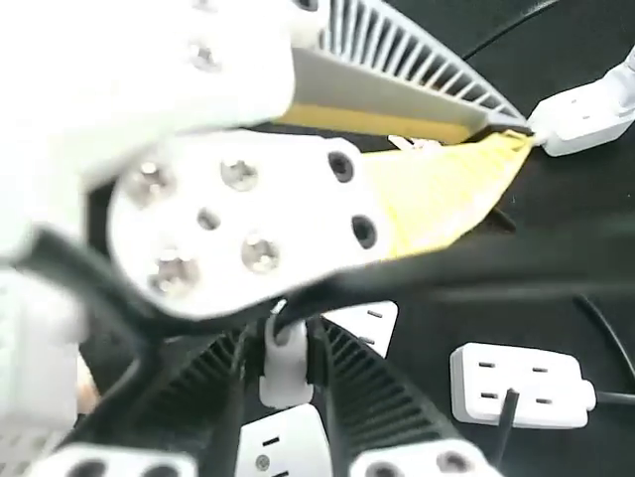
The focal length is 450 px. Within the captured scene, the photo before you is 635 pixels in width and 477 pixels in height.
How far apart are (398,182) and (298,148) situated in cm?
2.2

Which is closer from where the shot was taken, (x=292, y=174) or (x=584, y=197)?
(x=292, y=174)

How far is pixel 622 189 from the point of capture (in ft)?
0.77

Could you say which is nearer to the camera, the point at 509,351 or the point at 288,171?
the point at 288,171

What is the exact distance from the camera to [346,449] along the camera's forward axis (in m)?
0.07

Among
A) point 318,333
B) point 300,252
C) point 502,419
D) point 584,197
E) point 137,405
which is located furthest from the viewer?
point 584,197

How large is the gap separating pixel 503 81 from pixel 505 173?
189 mm

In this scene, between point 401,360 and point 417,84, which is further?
point 401,360

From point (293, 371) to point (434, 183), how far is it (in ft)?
0.20

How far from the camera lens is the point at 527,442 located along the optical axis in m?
0.19

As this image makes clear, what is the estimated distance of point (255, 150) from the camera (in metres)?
0.06

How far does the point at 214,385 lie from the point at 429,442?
0.139ft

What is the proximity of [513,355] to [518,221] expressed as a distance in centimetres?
6.9

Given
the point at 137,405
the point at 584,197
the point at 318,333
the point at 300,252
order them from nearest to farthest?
the point at 300,252 → the point at 137,405 → the point at 318,333 → the point at 584,197

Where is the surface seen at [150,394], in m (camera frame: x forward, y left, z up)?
(0.087, 0.031, -0.031)

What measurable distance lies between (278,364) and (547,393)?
135 millimetres

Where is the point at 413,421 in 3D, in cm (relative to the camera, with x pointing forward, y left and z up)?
(8.2, -1.8, -3.4)

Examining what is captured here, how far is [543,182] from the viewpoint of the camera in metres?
0.24

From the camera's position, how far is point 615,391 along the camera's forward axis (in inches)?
7.62

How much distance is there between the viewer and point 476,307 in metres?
0.21

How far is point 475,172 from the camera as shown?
0.295 feet

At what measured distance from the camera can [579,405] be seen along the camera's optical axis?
0.19 meters

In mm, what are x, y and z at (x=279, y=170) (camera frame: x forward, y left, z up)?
(62, 5, 8)
